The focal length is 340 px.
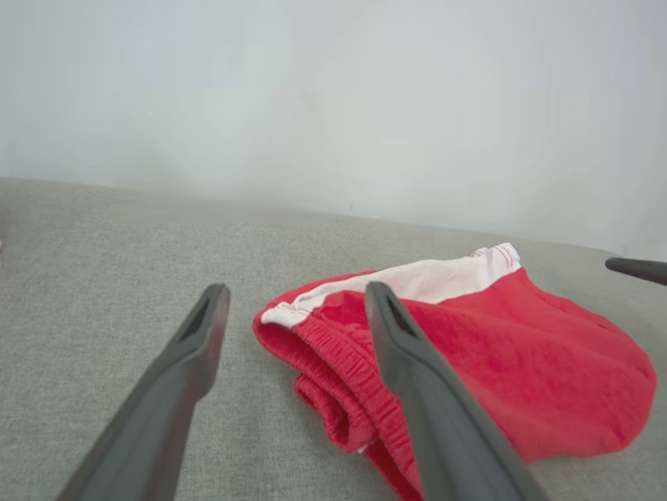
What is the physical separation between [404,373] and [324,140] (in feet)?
1.523

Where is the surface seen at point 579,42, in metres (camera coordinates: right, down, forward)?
(0.364, -0.309, 0.524)

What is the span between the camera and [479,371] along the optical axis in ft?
0.713

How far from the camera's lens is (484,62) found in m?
0.501

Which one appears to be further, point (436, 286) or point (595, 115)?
point (595, 115)

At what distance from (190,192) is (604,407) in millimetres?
495

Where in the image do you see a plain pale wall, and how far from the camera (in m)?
[290,91], 0.442 m

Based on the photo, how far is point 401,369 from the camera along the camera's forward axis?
0.260 feet

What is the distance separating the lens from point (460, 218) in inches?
27.20

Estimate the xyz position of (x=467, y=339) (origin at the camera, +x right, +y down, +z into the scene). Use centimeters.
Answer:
(8.4, 5.7, 22.8)

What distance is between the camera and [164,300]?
20.7cm

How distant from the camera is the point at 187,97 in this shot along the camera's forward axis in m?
0.406

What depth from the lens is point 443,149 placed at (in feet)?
1.888

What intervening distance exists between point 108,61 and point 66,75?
0.173 feet

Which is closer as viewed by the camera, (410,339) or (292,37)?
(410,339)

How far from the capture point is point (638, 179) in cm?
77.8

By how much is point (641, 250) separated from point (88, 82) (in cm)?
128.1
